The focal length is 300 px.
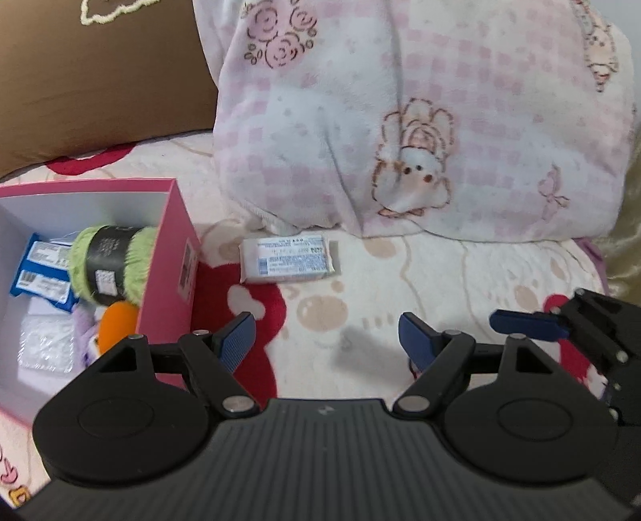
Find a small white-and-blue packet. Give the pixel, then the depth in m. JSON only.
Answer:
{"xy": [289, 259], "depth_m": 0.283}

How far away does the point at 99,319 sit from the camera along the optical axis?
0.693 feet

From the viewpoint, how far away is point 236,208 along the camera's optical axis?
0.297 metres

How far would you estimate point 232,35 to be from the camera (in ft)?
0.746

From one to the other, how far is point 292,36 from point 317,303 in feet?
0.827

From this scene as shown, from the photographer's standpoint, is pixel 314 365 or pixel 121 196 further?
pixel 314 365

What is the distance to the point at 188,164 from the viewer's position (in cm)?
33.0

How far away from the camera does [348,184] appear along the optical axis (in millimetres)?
282

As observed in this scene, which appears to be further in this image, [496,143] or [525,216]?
[525,216]

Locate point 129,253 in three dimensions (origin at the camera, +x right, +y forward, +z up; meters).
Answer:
(-0.156, 0.203, -0.005)

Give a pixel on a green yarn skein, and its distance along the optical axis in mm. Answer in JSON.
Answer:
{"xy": [110, 260], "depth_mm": 197}

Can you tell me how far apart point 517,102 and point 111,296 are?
0.445 metres

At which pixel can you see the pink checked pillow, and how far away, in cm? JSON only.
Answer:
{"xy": [420, 120], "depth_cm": 26.8}

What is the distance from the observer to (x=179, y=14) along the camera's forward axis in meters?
0.219

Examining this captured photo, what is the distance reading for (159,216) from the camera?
230 mm

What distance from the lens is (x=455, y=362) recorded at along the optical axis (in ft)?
0.259

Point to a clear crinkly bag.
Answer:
(45, 344)

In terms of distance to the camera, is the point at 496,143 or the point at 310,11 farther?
the point at 496,143

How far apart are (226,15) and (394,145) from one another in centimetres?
21.2

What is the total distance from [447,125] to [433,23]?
11.0 centimetres

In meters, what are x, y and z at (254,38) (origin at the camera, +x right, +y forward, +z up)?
(-0.063, 0.221, 0.191)
